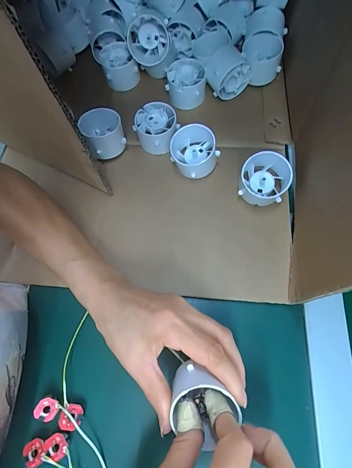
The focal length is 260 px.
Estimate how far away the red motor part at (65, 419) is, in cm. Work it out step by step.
Edges: (70, 403), (70, 432)
Real span ≈ 2.6 cm
Apparent span = 432 − 403 = 29 px
Depth = focal length × real span / apparent span = 260 × 2.6 / 29 = 23.3 cm
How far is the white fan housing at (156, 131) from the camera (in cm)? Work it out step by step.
Edges: (156, 101), (156, 155)
Real span ≈ 6.4 cm
Apparent span = 155 − 101 = 54 px
Depth = focal length × real span / apparent span = 260 × 6.4 / 54 = 30.8 cm
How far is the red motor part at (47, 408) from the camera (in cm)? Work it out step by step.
Edges: (51, 397), (37, 419)
Real span ≈ 2.4 cm
Apparent span = √((51 − 37)² + (419 − 397)²) = 26 px
Depth = focal length × real span / apparent span = 260 × 2.4 / 26 = 24.0 cm
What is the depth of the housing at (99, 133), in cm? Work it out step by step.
Edges: (92, 109), (116, 157)
Real span ≈ 6.5 cm
Apparent span = √((116 − 92)² + (157 − 109)²) = 54 px
Depth = focal length × real span / apparent span = 260 × 6.5 / 54 = 31.3 cm
